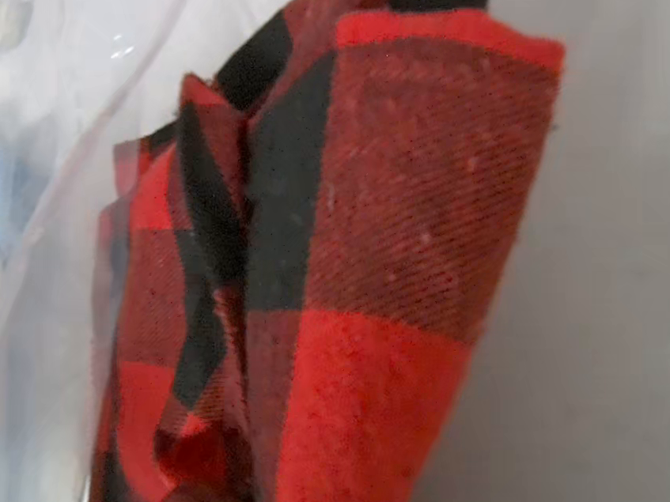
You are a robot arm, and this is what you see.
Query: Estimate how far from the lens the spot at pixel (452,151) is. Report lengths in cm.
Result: Measured from the camera, the spot at pixel (452,151) is 7.1 cm away.
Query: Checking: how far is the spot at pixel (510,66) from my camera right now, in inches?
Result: The range from the camera to the spot at pixel (510,66) is 2.8 in.
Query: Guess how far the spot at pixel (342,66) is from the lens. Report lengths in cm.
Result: The spot at pixel (342,66) appears at a camera distance of 7.5 cm.
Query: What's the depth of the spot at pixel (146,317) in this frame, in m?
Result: From the lens, the spot at pixel (146,317) is about 0.115 m away.
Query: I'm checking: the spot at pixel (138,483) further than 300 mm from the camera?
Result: Nope.
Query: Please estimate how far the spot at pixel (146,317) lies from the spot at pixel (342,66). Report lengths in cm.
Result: The spot at pixel (146,317) and the spot at pixel (342,66) are 6.9 cm apart.
